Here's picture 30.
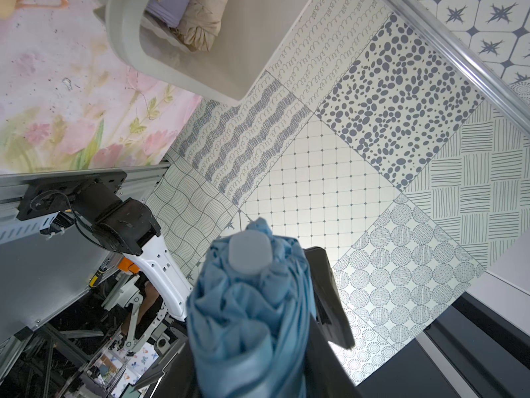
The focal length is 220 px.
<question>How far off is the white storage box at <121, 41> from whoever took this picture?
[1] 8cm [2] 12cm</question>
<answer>2</answer>
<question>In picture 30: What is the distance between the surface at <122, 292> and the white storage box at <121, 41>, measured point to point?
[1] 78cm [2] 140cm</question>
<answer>2</answer>
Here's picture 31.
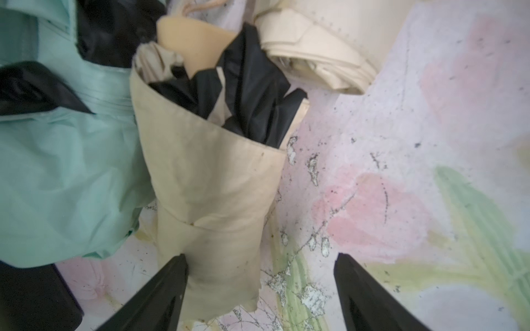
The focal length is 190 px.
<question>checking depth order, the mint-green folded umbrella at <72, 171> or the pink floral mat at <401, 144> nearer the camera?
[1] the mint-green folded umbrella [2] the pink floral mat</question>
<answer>1</answer>
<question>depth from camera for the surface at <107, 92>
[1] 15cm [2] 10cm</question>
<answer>2</answer>
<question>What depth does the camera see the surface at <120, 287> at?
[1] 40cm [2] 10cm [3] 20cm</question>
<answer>3</answer>
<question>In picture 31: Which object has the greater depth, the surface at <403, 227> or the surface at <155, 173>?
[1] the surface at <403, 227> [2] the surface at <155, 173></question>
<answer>1</answer>
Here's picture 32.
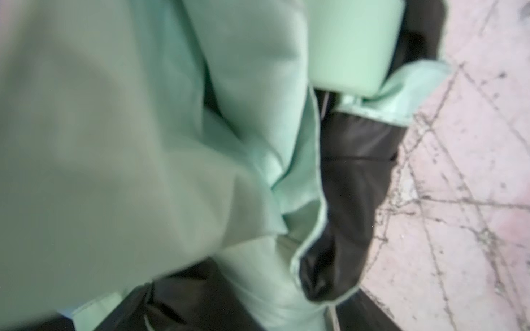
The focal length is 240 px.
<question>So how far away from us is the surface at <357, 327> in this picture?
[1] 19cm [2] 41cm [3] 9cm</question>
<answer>3</answer>
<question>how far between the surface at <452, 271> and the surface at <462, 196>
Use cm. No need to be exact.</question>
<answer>3cm</answer>
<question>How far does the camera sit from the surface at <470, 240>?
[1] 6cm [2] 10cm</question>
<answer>2</answer>
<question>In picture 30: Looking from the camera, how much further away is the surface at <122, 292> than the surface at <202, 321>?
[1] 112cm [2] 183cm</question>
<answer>1</answer>
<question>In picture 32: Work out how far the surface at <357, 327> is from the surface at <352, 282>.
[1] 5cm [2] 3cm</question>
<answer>2</answer>
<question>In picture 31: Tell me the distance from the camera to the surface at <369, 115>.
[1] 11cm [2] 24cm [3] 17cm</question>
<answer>1</answer>
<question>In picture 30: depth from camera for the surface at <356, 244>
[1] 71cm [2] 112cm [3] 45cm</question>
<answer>1</answer>
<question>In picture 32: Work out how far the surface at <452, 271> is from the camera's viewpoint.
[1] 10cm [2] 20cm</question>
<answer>1</answer>
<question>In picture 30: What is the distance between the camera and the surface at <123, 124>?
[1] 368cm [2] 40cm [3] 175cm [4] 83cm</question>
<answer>2</answer>
